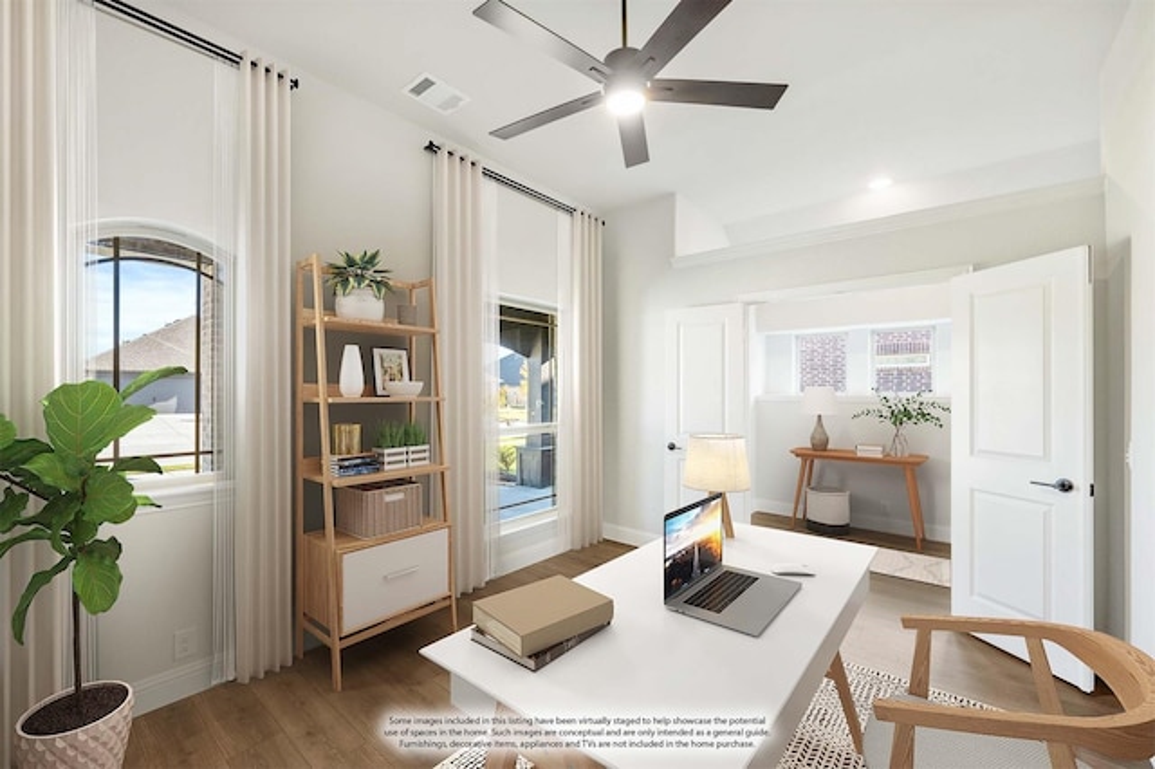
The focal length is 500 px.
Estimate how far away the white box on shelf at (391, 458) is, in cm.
248.8
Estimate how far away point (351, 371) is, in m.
2.40
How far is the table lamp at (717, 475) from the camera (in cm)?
186.1
